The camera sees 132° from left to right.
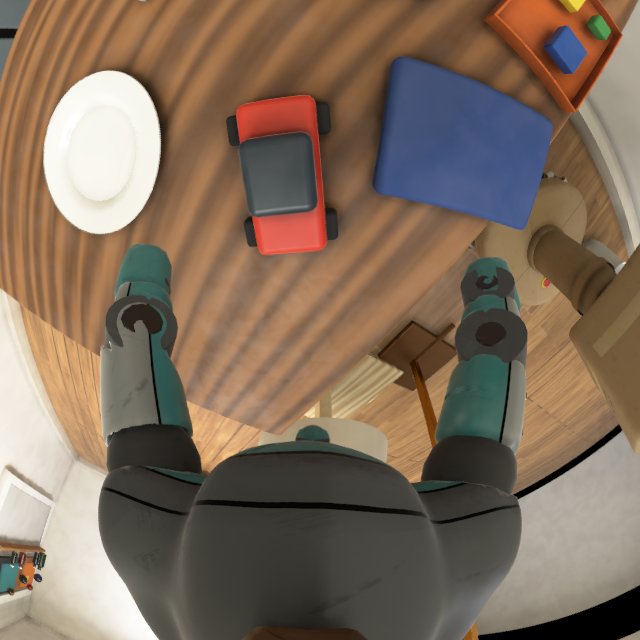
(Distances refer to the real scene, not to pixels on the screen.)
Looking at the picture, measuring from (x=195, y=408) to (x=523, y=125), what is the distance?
1973mm

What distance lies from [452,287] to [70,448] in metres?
5.036

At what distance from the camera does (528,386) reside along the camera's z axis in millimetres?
1546

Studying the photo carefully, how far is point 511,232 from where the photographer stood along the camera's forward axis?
671 mm

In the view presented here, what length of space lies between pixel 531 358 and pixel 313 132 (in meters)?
1.831

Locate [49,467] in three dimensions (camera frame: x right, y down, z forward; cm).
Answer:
(-367.3, 200.3, 206.6)

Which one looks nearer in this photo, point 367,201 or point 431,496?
point 431,496

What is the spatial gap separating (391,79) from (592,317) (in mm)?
561

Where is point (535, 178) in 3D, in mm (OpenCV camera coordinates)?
(195, -128, 174)

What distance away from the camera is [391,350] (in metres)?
1.272

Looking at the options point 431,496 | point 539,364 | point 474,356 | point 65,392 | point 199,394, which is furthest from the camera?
point 65,392

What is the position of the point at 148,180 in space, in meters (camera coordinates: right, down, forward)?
(-0.152, -0.124, 0.191)

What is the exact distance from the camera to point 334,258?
0.257 m

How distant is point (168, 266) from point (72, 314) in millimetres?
374

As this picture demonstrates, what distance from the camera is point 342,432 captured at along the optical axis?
35.72 inches

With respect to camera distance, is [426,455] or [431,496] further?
[426,455]

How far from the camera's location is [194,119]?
0.174 meters

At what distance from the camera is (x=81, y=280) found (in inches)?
10.46

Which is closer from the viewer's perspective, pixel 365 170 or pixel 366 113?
pixel 366 113

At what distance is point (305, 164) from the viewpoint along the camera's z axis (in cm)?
16.4

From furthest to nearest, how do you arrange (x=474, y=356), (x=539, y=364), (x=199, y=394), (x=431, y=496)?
(x=539, y=364), (x=199, y=394), (x=474, y=356), (x=431, y=496)

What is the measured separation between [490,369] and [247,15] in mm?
281

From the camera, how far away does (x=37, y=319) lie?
1227 millimetres
